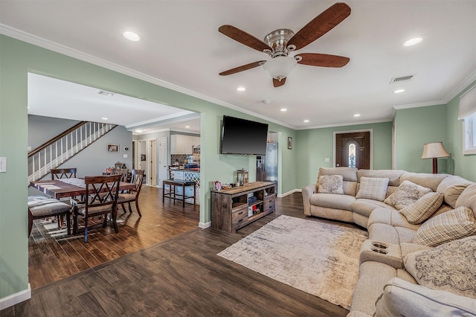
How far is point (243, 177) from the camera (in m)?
4.27
